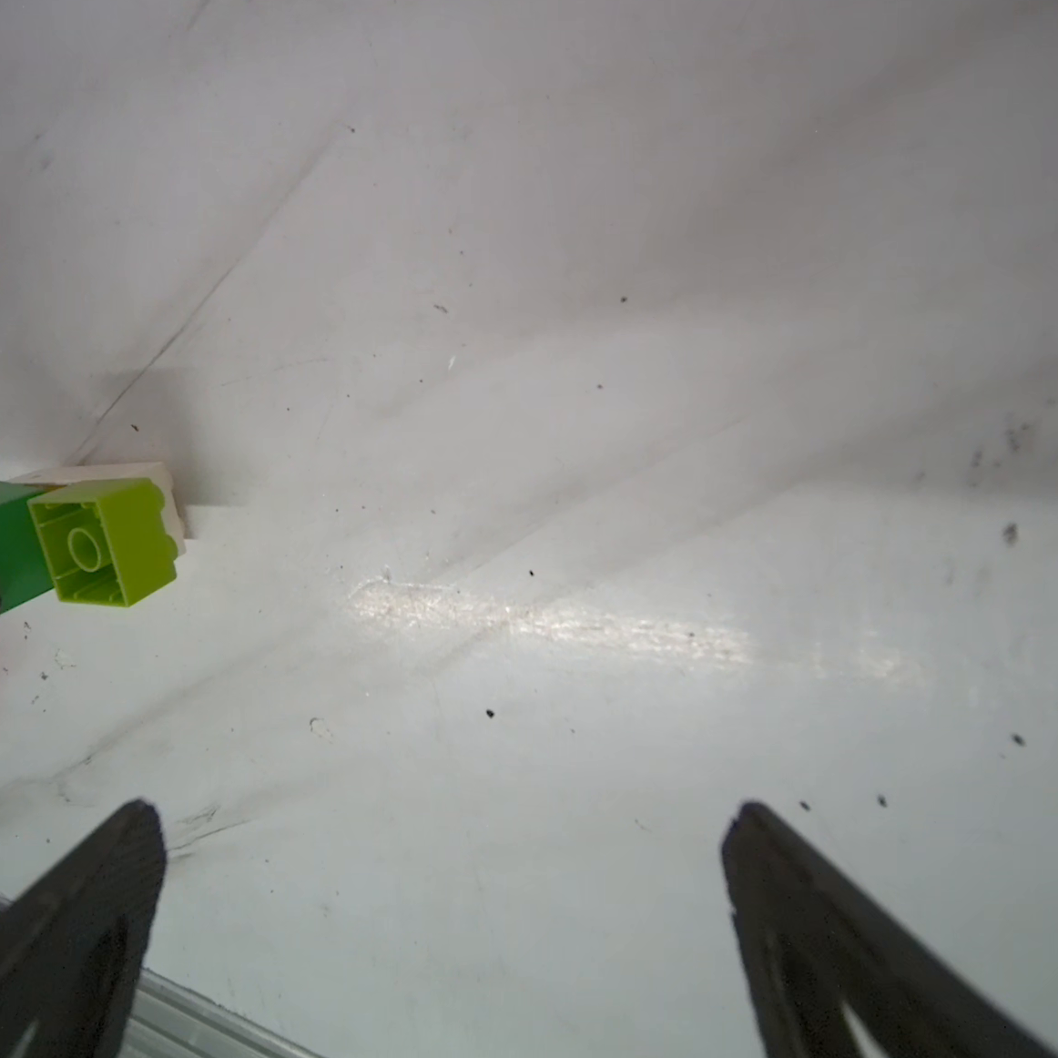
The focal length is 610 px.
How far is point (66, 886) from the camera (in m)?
0.075
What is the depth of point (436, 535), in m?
0.177
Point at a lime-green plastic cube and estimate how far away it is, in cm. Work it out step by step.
Pixel: (98, 520)
Endpoints: (44, 558), (165, 530)
Size in pixels = √((165 − 44)² + (558 − 530)²) = 124 px
True size ≈ 3.7 cm
Distance from the camera = focal length × true size / size in pixels = 610 × 3.7 / 124 = 18.2 cm
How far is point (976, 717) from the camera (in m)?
0.136
